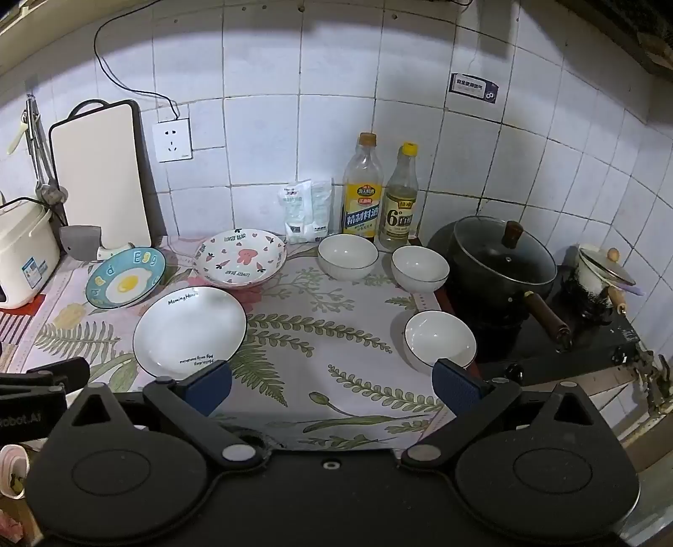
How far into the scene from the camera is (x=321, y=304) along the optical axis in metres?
0.580

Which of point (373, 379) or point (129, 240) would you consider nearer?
point (373, 379)

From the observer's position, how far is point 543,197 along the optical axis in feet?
2.282

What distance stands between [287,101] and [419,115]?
0.907 ft

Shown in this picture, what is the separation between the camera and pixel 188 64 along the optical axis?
0.446 metres

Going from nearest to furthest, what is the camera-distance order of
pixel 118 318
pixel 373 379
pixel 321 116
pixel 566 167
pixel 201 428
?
pixel 201 428, pixel 373 379, pixel 118 318, pixel 321 116, pixel 566 167

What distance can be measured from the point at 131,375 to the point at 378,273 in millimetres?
521

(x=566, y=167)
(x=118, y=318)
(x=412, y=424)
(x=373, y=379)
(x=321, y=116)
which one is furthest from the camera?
(x=566, y=167)

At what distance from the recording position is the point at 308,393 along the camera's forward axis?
0.440m

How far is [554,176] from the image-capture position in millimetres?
651

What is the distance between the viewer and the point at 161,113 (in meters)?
0.509

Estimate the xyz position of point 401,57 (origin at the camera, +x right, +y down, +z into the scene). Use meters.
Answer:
(0.139, -0.463, 0.475)

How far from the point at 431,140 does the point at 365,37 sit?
0.269 metres

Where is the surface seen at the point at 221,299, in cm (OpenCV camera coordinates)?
(-19.5, 1.4, 53.2)

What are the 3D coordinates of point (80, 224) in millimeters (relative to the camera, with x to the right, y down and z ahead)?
(-647, -173, 599)

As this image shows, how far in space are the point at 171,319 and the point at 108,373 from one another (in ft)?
0.518

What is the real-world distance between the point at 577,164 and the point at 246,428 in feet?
3.308

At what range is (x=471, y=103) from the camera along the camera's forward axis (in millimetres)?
538

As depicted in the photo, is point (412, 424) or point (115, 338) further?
point (115, 338)

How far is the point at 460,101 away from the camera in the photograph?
0.537 m

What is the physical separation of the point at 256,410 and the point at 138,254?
1.573 ft

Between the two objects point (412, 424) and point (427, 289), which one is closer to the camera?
point (412, 424)

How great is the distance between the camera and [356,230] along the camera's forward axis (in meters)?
0.683
